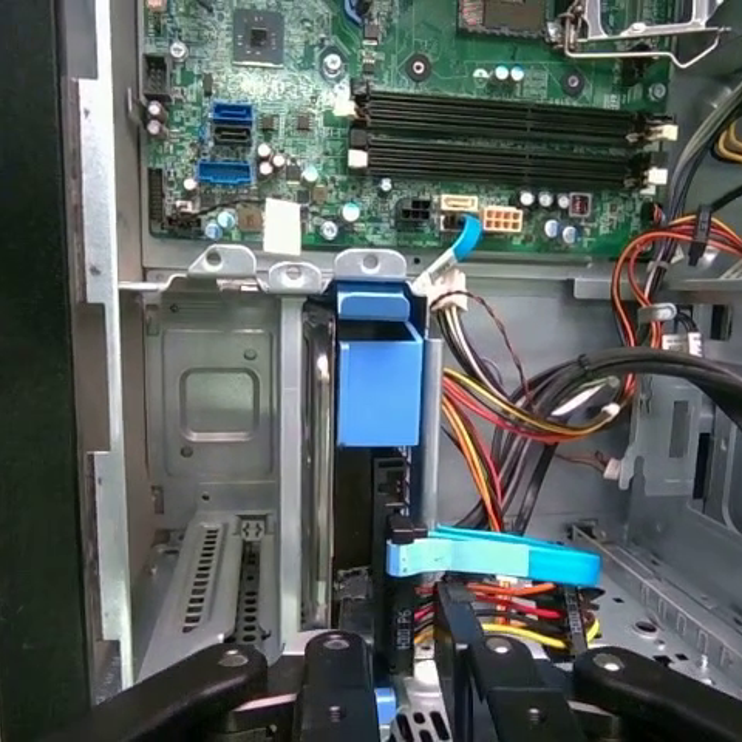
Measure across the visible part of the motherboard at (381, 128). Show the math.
Real span ≈ 23.7 cm
Opposite edges: (142, 128), (670, 128)
Span in pixels = 670 − 142 = 528 px
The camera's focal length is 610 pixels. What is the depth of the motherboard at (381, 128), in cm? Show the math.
Depth = focal length × real span ÷ span in pixels = 610 × 23.7 ÷ 528 = 27.4 cm
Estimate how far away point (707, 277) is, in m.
0.28
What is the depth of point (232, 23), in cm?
26.2
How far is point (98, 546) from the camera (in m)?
0.14
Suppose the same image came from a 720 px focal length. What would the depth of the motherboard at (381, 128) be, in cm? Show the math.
Depth = focal length × real span ÷ span in pixels = 720 × 23.7 ÷ 528 = 32.3 cm
